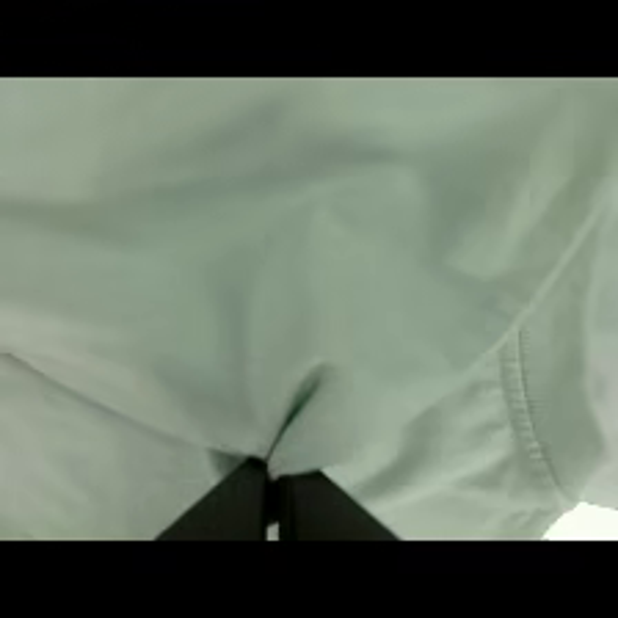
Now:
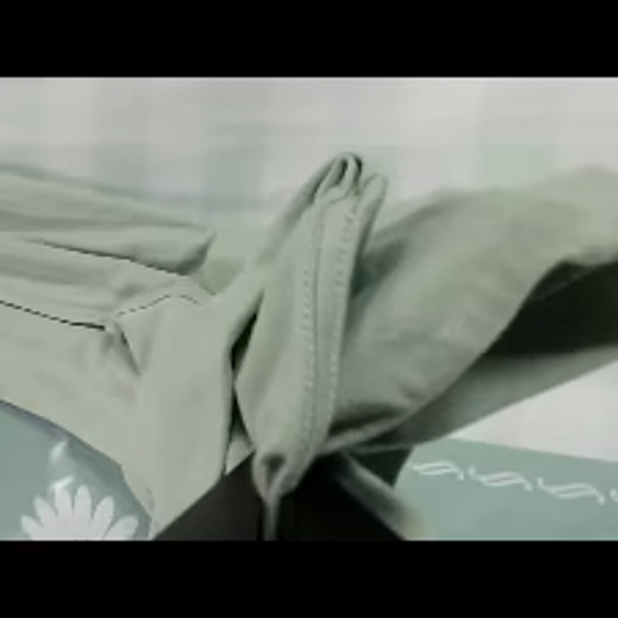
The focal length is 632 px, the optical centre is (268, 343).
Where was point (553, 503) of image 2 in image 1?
out of view
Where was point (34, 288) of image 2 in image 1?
out of view
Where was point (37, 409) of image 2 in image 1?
out of view
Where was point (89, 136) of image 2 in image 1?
out of view
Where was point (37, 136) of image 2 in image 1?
out of view
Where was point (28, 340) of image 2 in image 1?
out of view
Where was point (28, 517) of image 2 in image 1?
out of view
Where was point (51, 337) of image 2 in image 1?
out of view
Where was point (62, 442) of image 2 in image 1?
out of view
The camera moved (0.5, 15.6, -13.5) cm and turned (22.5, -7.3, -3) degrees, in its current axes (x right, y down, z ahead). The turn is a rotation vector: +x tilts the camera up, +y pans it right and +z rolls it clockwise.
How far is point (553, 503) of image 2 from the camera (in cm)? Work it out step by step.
In image 1: out of view, so can't triangulate
Estimated depth ≈ 34.5 cm
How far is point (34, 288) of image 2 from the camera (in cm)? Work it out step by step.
In image 1: out of view, so can't triangulate
Estimated depth ≈ 42.5 cm
